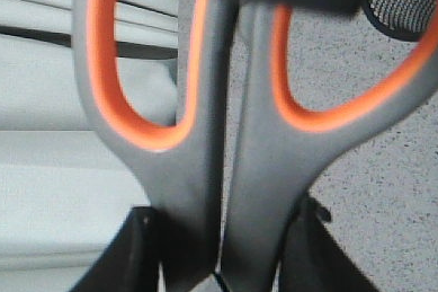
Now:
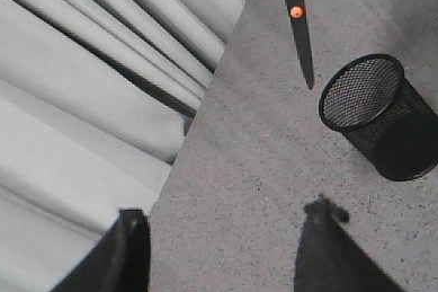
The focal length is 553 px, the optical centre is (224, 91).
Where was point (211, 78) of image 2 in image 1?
[177, 0]
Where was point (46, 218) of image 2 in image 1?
[42, 272]
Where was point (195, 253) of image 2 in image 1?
hidden
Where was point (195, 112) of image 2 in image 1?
[176, 51]
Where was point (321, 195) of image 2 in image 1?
hidden
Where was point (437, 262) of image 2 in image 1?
out of view
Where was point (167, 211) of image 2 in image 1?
hidden
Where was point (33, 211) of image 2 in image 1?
[20, 273]
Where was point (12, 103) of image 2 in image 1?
out of view
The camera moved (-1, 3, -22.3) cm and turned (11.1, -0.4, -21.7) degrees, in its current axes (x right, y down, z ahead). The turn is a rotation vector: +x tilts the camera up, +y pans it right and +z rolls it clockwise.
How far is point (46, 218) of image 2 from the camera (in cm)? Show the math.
Match in image 1: (42, 272)
Lens distortion: small
Corrected for the turn = (42, 272) rotated by (-11.1, 0.4, 21.7) degrees = (-46, 308)
Disparity in x = -46 − 46 = -92 px
Pixels from centre = -46 − 224 = -270 px
Depth = (focal length × move right − pixels from centre × move ahead) ÷ disparity = (553 × (-1) − (-270) × (-22.3)) ÷ (-92) = (-553 − 6021) ÷ (-92) = -6574 ÷ (-92) = 71.5 cm
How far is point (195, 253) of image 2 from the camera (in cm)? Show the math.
Match in image 1: hidden, so can't triangulate
Depth by eye ≈ 68.8 cm
